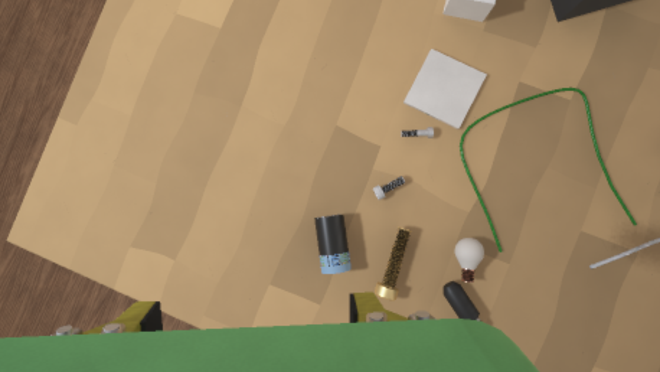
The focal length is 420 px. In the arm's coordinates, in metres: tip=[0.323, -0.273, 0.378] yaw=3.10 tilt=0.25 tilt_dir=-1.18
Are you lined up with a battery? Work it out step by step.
Battery: pixel (332, 244)
Going straight down, the gripper lands at: (322, 239)
Gap right in the picture ≈ 0.011 m
Gap up in the picture ≈ -0.006 m
Picture right, in the arm's axes = (cos(yaw), sin(yaw)) = (cos(3.10), sin(3.10)) = (-0.999, 0.042)
Picture up, in the arm's axes = (-sin(yaw), cos(yaw)) = (-0.042, -0.999)
Move = gap right · picture right + gap up · picture up = 0.011 · (-0.999, 0.042) + (-0.006) · (-0.042, -0.999) = (-0.011, 0.006) m
New position = tip + move = (0.323, -0.273) + (-0.011, 0.006) = (0.312, -0.267) m
Length of the move = √((-0.011)² + 0.006²) = 0.013 m
Lined up (within 0.02 m)? 0.013 < 0.02, so yes
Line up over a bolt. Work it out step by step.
Bolt: pixel (394, 267)
Going straight down, the gripper lands at: (322, 239)
Gap right in the picture ≈ 0.076 m
Gap up in the picture ≈ -0.034 m
Picture right, in the arm's axes = (cos(yaw), sin(yaw)) = (cos(3.10), sin(3.10)) = (-0.999, 0.042)
Picture up, in the arm's axes = (-sin(yaw), cos(yaw)) = (-0.042, -0.999)
Move = gap right · picture right + gap up · picture up = 0.076 · (-0.999, 0.042) + (-0.034) · (-0.042, -0.999) = (-0.074, 0.037) m
New position = tip + move = (0.323, -0.273) + (-0.074, 0.037) = (0.249, -0.236) m
Length of the move = √((-0.074)² + 0.037²) = 0.083 m
Lined up to begin with (within 0.02 m)? 0.083 ≥ 0.02, so no
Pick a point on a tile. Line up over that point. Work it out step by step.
Tile: pixel (444, 88)
Going straight down, the gripper lands at: (322, 239)
Gap right in the picture ≈ 0.143 m
Gap up in the picture ≈ 0.163 m
Picture right, in the arm's axes = (cos(yaw), sin(yaw)) = (cos(3.10), sin(3.10)) = (-0.999, 0.042)
Picture up, in the arm's axes = (-sin(yaw), cos(yaw)) = (-0.042, -0.999)
Move = gap right · picture right + gap up · picture up = 0.143 · (-0.999, 0.042) + 0.163 · (-0.042, -0.999) = (-0.150, -0.157) m
New position = tip + move = (0.323, -0.273) + (-0.150, -0.157) = (0.173, -0.430) m
Length of the move = √((-0.150)² + (-0.157)²) = 0.217 m
Lined up to begin with (within 0.02 m)? 0.217 ≥ 0.02, so no
